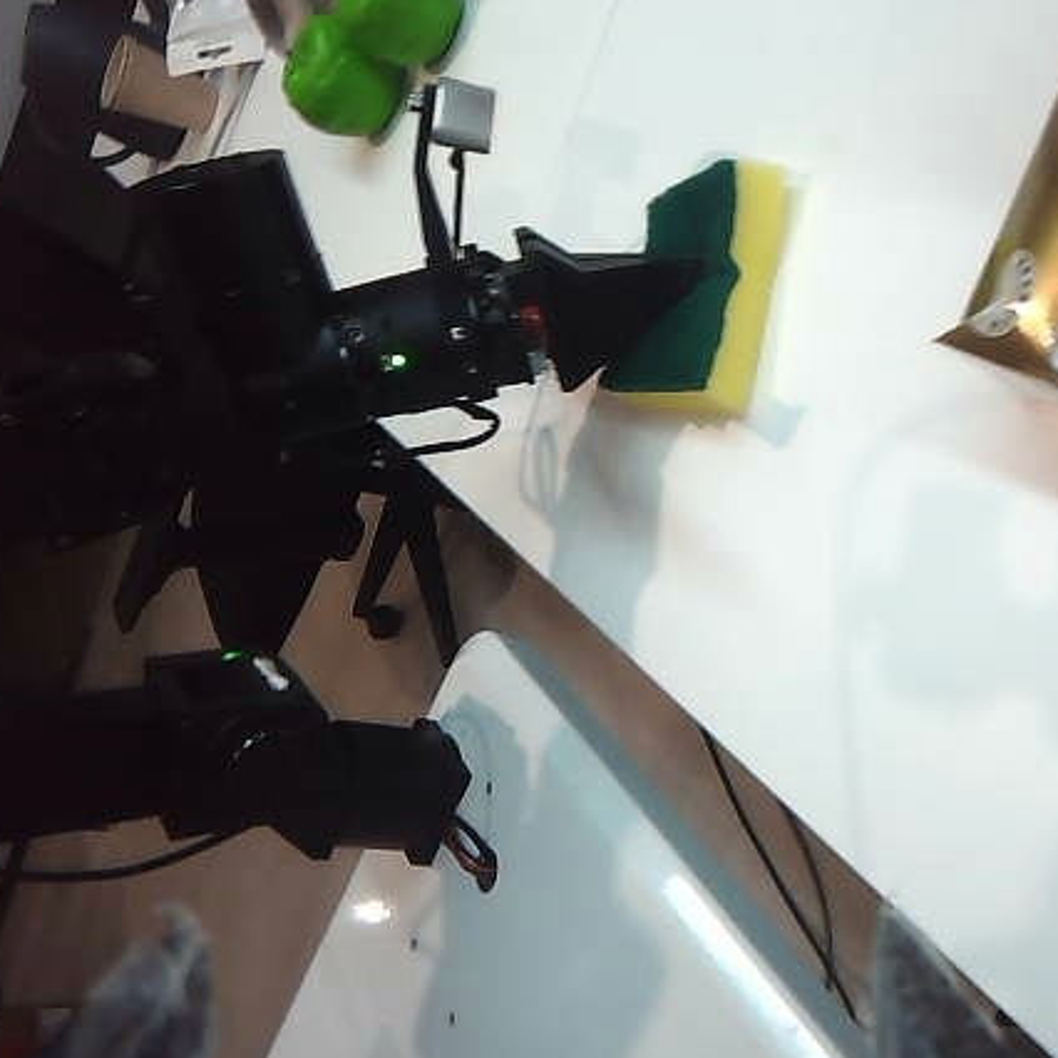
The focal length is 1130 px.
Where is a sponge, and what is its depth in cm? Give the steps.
Location: (723, 219)
Opposite edges: (671, 410), (724, 162)
Size in the image = √((724 - 671)² + (410 - 162)²) = 254 px
Actual size ≈ 10.9 cm
Distance = focal length × actual size / size in the image = 1130 × 10.9 / 254 = 48.5 cm
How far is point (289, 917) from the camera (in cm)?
250.9
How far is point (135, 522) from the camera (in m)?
0.44
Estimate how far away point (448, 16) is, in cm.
76.4
